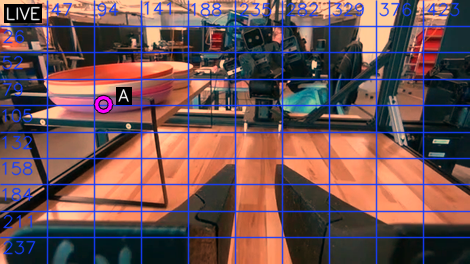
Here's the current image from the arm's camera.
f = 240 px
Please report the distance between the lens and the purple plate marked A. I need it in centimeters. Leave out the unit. 33.1
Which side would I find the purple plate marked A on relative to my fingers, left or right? left
